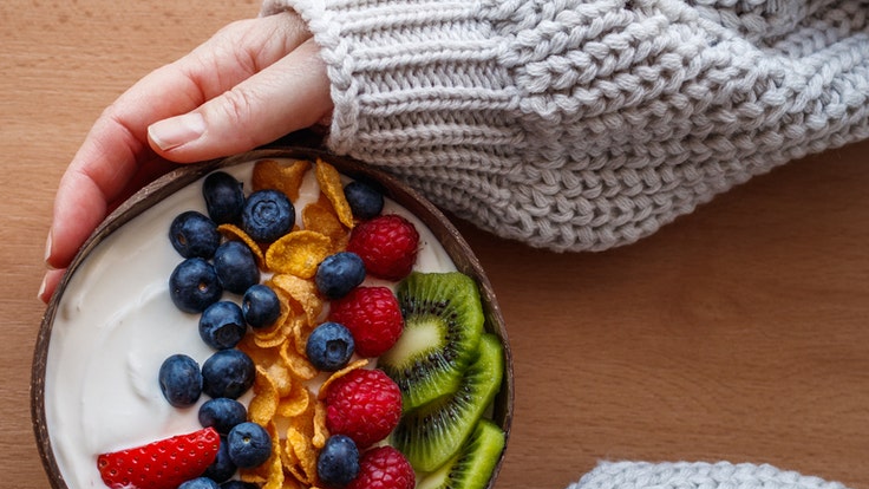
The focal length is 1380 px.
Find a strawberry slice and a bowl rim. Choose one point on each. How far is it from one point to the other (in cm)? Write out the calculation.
Strawberry slice: pixel (161, 461), depth ~ 38.7 cm
Bowl rim: pixel (161, 193), depth ~ 39.8 cm
Offset across the image ~ 7.7 cm
Depth offset = 39.8 - 38.7 = 1.1 cm
Straight-line distance = sqrt(offset across the image**2 + depth offset**2) = sqrt(7.7**2 + 1.1**2) = 7.8 cm
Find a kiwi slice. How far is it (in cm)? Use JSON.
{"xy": [452, 410], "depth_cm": 40.8}
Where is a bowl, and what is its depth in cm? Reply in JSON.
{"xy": [96, 354], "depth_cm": 39.4}
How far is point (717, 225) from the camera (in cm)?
46.4
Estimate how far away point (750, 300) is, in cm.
46.3
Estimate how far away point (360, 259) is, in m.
0.401
